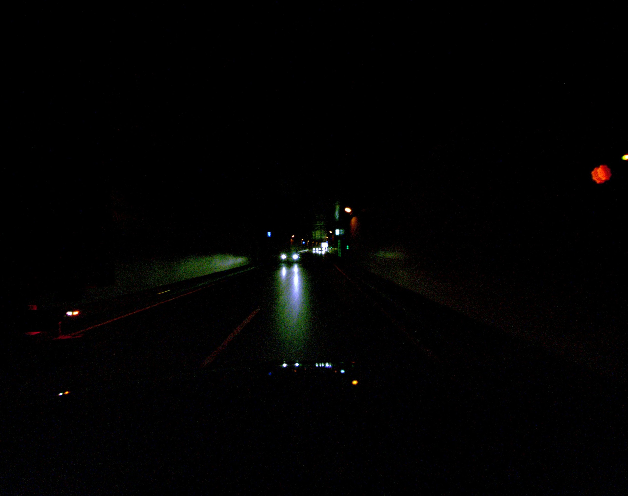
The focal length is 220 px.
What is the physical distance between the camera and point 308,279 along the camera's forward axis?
11.8 m

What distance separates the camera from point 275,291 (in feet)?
28.3

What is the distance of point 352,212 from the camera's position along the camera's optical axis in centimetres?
1638

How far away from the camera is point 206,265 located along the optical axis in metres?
12.1

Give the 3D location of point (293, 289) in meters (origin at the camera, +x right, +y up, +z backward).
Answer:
(-0.90, -1.59, -9.01)

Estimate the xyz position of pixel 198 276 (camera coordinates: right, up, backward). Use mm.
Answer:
(-5967, -1331, -11238)

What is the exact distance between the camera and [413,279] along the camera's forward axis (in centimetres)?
616

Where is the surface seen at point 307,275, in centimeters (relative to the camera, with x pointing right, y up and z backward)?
(-48, -153, -1370)

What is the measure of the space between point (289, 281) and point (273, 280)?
98cm

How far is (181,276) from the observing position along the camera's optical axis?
32.4 ft

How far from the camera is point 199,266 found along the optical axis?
37.3 feet

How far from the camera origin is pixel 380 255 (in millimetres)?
9595

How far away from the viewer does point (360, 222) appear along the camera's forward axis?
13739 millimetres

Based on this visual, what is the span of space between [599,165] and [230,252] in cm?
1585
